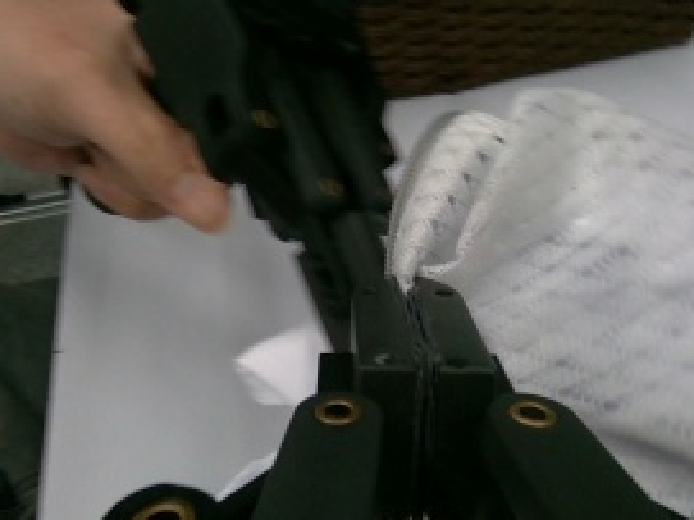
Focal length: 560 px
<question>What's the camera's distance to the point at (400, 83)?
(1) 11.6 cm
(2) 17.2 cm
(3) 37.7 cm
(4) 25.5 cm</question>
<answer>(3) 37.7 cm</answer>
<question>Range to the point at (390, 34)?
(1) 63.2 cm
(2) 204.9 cm
(3) 35.1 cm
(4) 113.8 cm</question>
<answer>(3) 35.1 cm</answer>
<question>Measured from the camera, is the point at (298, 37) farther than the point at (106, 446)?
(1) No
(2) Yes</question>
<answer>(1) No</answer>
<question>Guess how far the point at (446, 254) is from the lens.
(1) 24.6 cm
(2) 15.2 cm</question>
<answer>(2) 15.2 cm</answer>
<question>Straight-line distance, the point at (298, 37) to the point at (149, 462)?
(1) 10.2 cm
(2) 18.4 cm</question>
<answer>(2) 18.4 cm</answer>
<question>How much is the distance from the point at (400, 83) to the point at (106, 446)?
(1) 28.1 cm
(2) 17.7 cm</question>
<answer>(1) 28.1 cm</answer>
